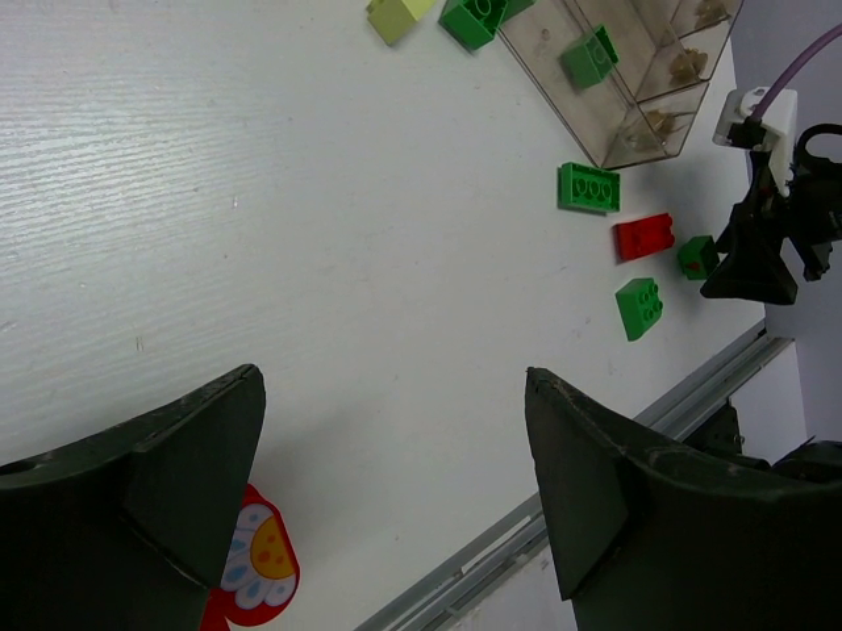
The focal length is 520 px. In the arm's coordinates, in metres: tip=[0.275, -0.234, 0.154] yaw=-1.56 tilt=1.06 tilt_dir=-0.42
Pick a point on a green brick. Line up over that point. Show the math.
Green brick: at (471, 20)
Going straight down, the gripper lands at: (236, 358)
Error right in the image ≈ 0.131 m
Error up in the image ≈ 0.210 m
Image right, in the arm's axes = (cos(yaw), sin(yaw)) = (cos(-1.56), sin(-1.56)) = (0.011, -1.000)
Image up, in the arm's axes = (-sin(yaw), cos(yaw)) = (1.000, 0.011)
Move = error right * image right + error up * image up = 0.131 * (0.011, -1.000) + 0.210 * (1.000, 0.011) = (0.211, -0.129) m
New position = tip + move = (0.275, -0.234) + (0.211, -0.129) = (0.486, -0.363) m
Length of the move = sqrt(0.211^2 + (-0.129)^2) = 0.247 m
Lined up before the move (within 0.02 m)? 0.247 >= 0.02, so no
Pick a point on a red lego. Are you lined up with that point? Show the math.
Red lego: at (641, 237)
Going straight down, the gripper lands at: (236, 358)
Error right in the image ≈ 0.326 m
Error up in the image ≈ 0.095 m
Image right, in the arm's axes = (cos(yaw), sin(yaw)) = (cos(-1.56), sin(-1.56)) = (0.011, -1.000)
Image up, in the arm's axes = (-sin(yaw), cos(yaw)) = (1.000, 0.011)
Move = error right * image right + error up * image up = 0.326 * (0.011, -1.000) + 0.095 * (1.000, 0.011) = (0.099, -0.325) m
New position = tip + move = (0.275, -0.234) + (0.099, -0.325) = (0.374, -0.559) m
Length of the move = sqrt(0.099^2 + (-0.325)^2) = 0.340 m
Lined up (within 0.02 m)? 0.340 >= 0.02, so no
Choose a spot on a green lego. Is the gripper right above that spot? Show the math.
Green lego: at (641, 308)
Going straight down, the gripper lands at: (236, 358)
Error right in the image ≈ 0.332 m
Error up in the image ≈ 0.036 m
Image right, in the arm's axes = (cos(yaw), sin(yaw)) = (cos(-1.56), sin(-1.56)) = (0.011, -1.000)
Image up, in the arm's axes = (-sin(yaw), cos(yaw)) = (1.000, 0.011)
Move = error right * image right + error up * image up = 0.332 * (0.011, -1.000) + 0.036 * (1.000, 0.011) = (0.040, -0.332) m
New position = tip + move = (0.275, -0.234) + (0.040, -0.332) = (0.315, -0.566) m
Length of the move = sqrt(0.040^2 + (-0.332)^2) = 0.334 m
Lined up (within 0.02 m)? 0.334 >= 0.02, so no
